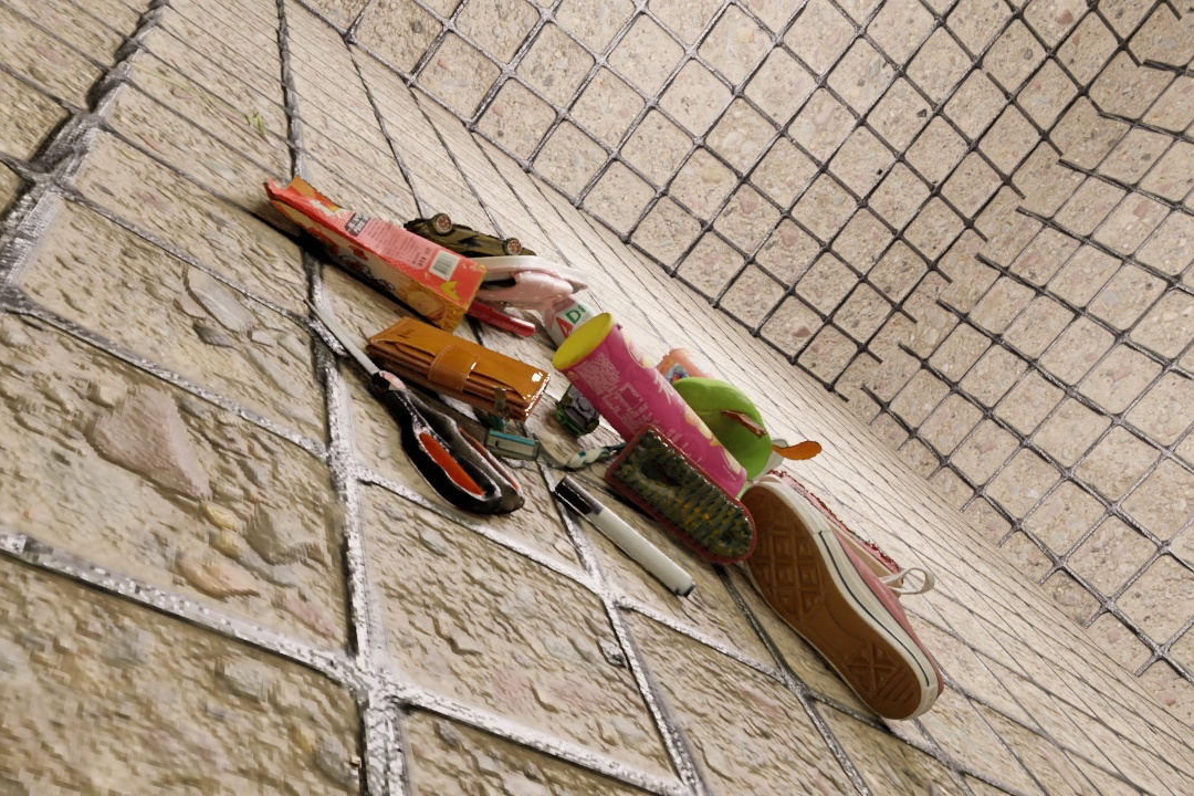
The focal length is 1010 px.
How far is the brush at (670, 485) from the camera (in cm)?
90.0
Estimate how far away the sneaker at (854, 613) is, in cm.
90.1
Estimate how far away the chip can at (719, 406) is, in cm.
138.0
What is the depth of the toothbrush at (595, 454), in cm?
93.0
